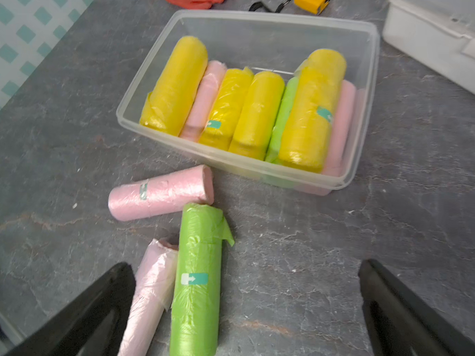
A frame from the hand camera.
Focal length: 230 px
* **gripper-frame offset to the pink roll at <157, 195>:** Left: 4.5 in, down: 3.8 in and forward: 7.1 in.
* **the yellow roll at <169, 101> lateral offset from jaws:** Left: 3.9 in.
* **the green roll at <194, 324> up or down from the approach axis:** Down.
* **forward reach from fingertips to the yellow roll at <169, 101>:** 9.1 in.
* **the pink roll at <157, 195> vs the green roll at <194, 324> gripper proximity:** The green roll.
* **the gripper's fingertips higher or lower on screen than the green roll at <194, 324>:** Higher.
